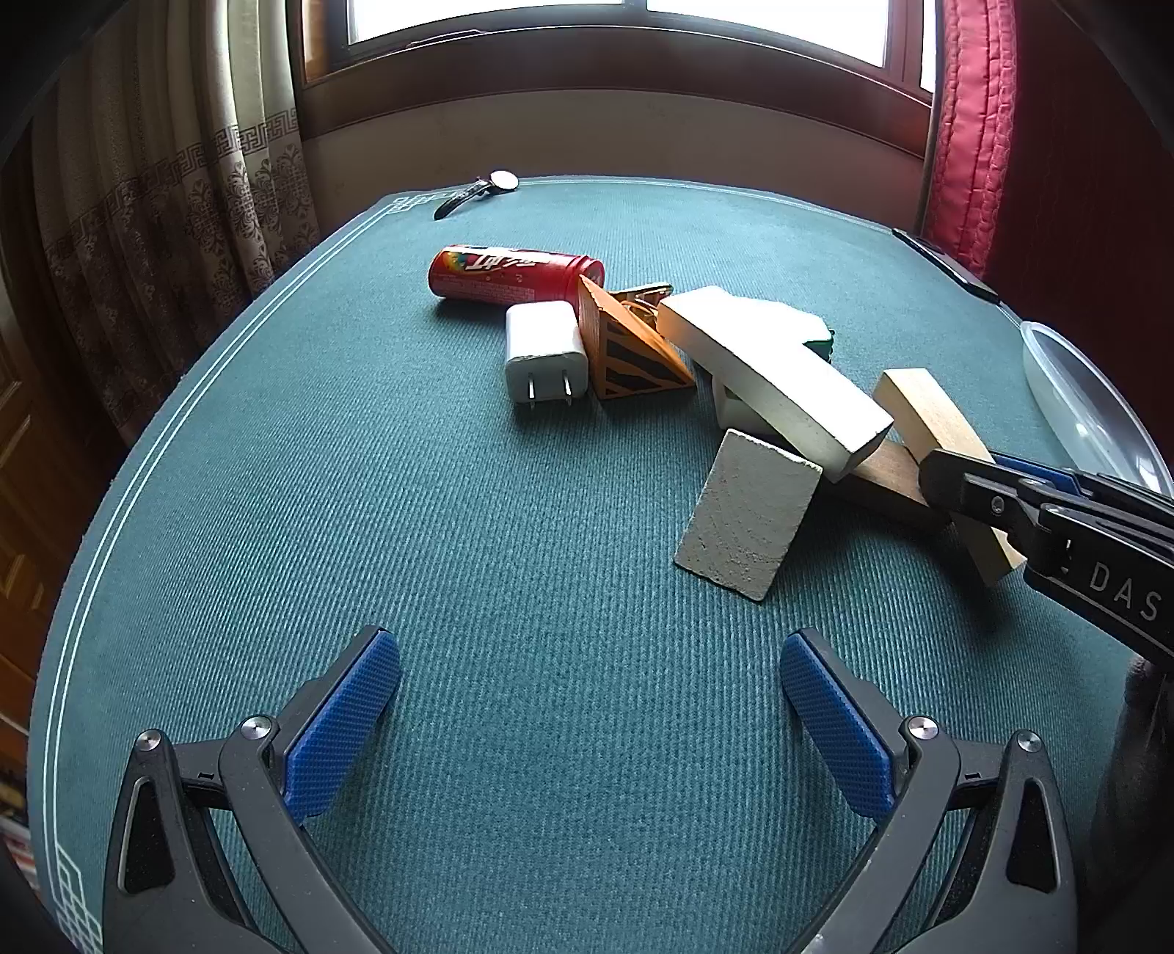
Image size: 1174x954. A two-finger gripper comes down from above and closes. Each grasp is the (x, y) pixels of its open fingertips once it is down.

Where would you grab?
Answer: [[662, 494], [819, 564]]

